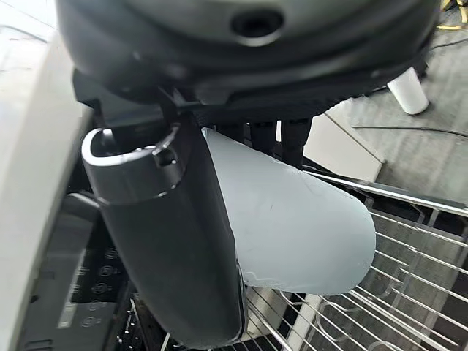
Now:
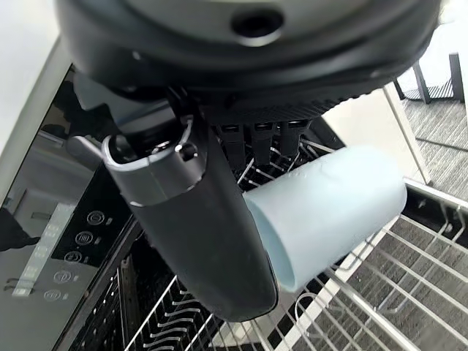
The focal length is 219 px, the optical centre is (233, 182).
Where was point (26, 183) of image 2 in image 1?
[55, 252]
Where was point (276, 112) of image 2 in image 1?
on the gripper
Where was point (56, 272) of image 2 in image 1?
[85, 316]
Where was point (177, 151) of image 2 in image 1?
moved
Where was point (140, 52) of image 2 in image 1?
on the gripper
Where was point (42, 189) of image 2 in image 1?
[66, 254]
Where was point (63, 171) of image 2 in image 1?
[79, 237]
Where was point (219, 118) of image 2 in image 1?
on the gripper
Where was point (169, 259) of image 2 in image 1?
on the gripper
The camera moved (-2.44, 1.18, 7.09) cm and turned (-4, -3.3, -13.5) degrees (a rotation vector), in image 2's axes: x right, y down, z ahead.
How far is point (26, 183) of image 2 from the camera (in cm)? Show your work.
Match in image 1: (55, 252)
Lens distortion: small
Without the rotation = (55, 252) rotated by (4, 3.3, 13.5) degrees = (68, 194)
Shift in x = 68 - 26 = 42 px
Pixels from centre = 68 - 233 = -165 px
Depth = (focal length * move right - pixels from centre * move ahead) / shift = (219 * (-2.44) - (-165) * 7.09) / 42 = (-534.36 - (-1169.85)) / 42 = 635.49 / 42 = 15.1 cm
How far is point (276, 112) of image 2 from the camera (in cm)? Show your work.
Match in image 1: it moves with the camera, so can't triangulate
Depth by eye ~ 7.1 cm
